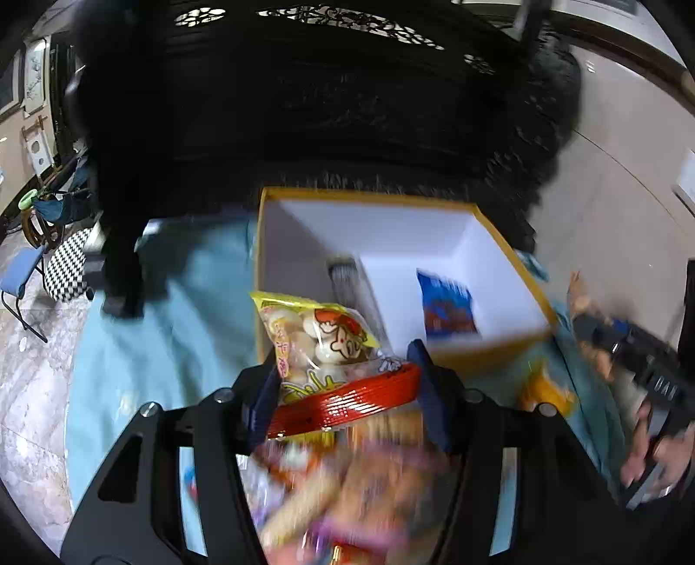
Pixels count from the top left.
**how far point (259, 137) from point (456, 74)
(Unit: centimeters)**
33.6 centimetres

**how far point (413, 138) from point (413, 201)
(Unit: centimeters)**
14.5 centimetres

**how far point (400, 466) from point (318, 254)
(Unit: centimeters)**
30.4 centimetres

**Guess how far point (400, 466) is from the lens. (Unit: centimeters)**
16.9 centimetres

**What distance is point (542, 294) from the camera at? (Unit: centimeters)**
26.9 centimetres

